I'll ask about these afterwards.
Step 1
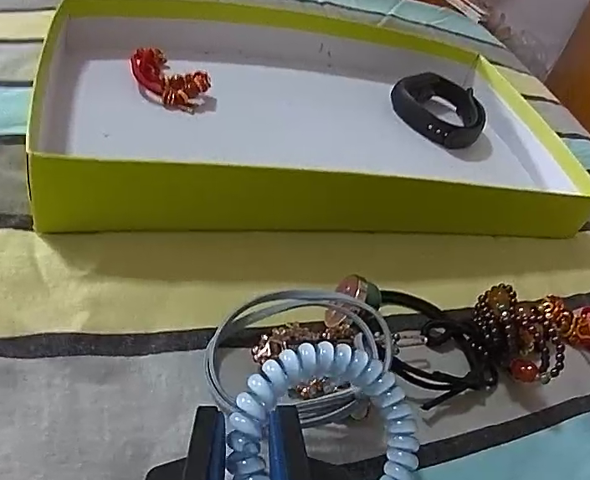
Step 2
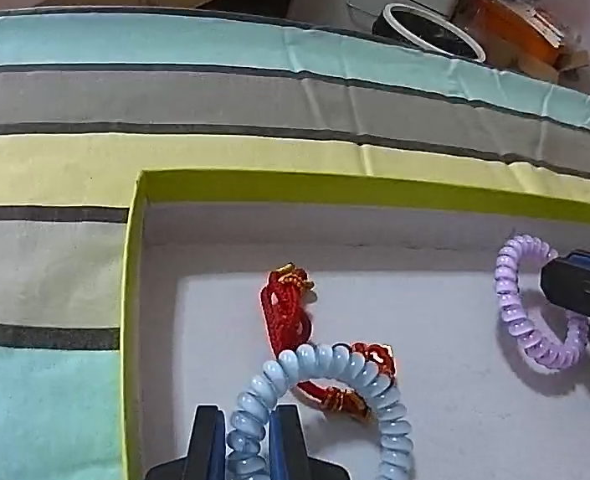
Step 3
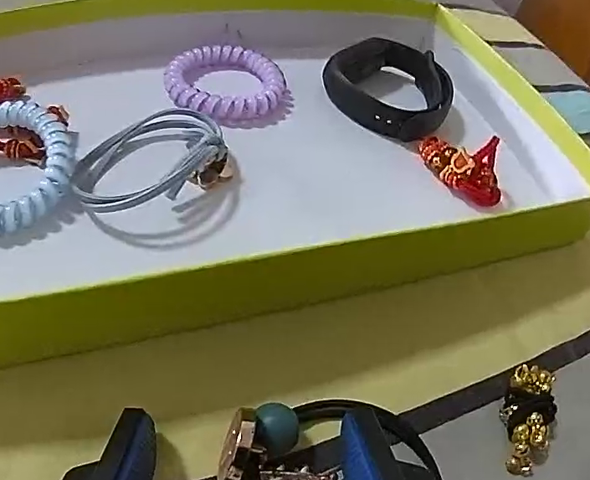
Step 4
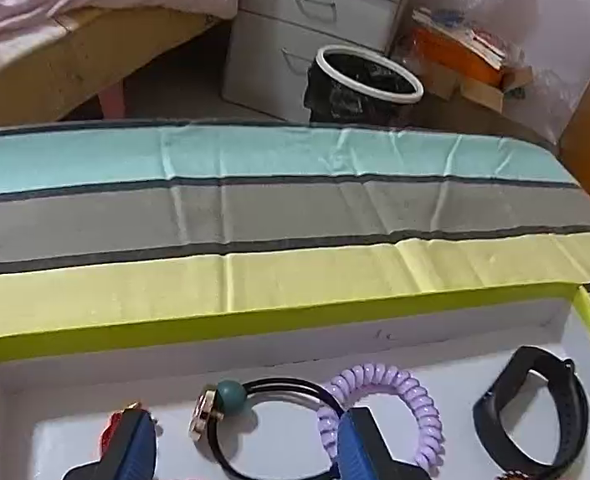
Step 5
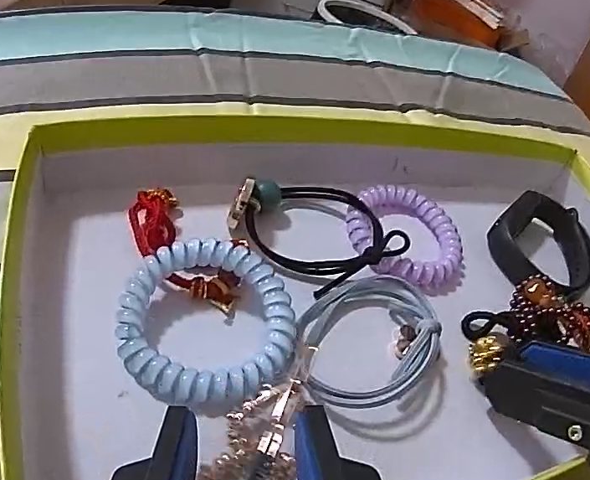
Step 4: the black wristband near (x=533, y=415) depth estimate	214 mm
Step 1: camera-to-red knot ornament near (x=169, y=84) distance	240 mm
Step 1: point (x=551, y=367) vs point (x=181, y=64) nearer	point (x=551, y=367)
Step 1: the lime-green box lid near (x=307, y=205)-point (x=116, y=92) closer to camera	the lime-green box lid near (x=307, y=205)
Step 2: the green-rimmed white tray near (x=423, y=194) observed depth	187 mm
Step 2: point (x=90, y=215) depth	176 mm
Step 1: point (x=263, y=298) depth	164 mm
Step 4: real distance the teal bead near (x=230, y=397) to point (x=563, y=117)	1695 mm
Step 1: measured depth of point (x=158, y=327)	157 mm
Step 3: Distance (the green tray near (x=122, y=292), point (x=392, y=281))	86 mm
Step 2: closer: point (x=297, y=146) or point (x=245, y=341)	point (x=245, y=341)
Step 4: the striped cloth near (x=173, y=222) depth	254 mm
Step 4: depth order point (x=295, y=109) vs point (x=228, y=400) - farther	point (x=295, y=109)
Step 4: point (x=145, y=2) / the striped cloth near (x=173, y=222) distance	771 mm
